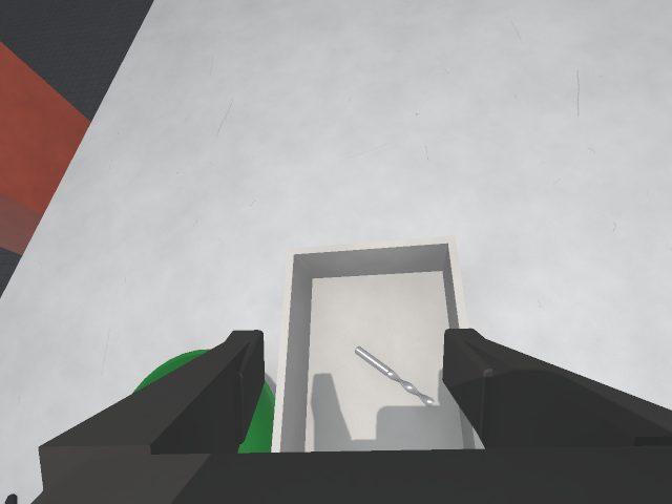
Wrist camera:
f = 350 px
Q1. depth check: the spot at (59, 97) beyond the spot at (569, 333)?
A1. Yep.

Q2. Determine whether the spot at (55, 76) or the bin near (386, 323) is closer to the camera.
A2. The bin near (386, 323).

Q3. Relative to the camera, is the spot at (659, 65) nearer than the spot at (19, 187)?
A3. Yep.

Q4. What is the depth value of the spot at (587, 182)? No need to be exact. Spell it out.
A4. Twenty-seven centimetres.

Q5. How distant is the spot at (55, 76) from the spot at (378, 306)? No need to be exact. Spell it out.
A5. Two hundred forty centimetres.

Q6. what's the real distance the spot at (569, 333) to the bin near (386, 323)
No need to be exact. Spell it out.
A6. Twelve centimetres.

